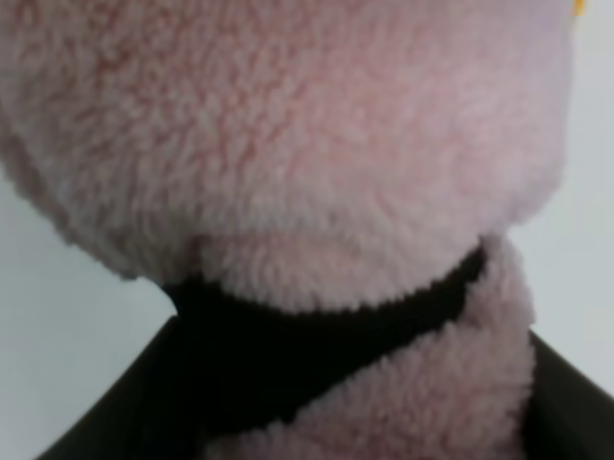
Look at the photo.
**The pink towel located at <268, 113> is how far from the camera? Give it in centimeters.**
8.1

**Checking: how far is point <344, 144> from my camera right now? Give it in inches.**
3.2

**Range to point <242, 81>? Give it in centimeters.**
8.1

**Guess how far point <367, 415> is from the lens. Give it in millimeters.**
90

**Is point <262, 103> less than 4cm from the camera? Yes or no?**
No

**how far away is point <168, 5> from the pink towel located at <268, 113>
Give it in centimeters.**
1.7

